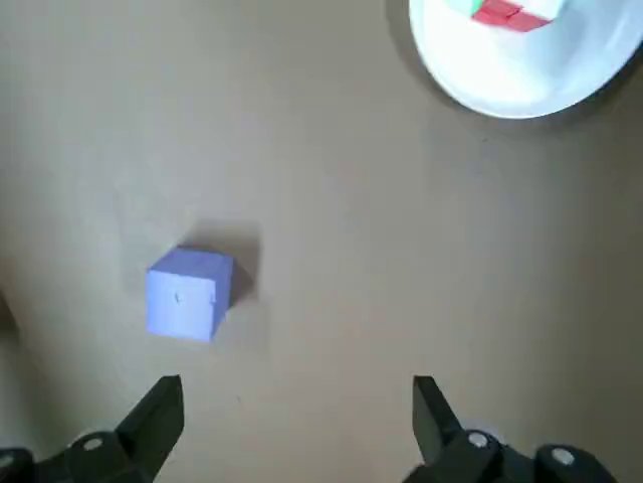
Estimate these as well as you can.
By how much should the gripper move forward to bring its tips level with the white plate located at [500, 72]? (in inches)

7 in

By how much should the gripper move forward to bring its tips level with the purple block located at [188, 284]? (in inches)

7 in

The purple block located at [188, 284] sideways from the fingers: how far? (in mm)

104 mm left

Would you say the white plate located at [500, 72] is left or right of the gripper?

right

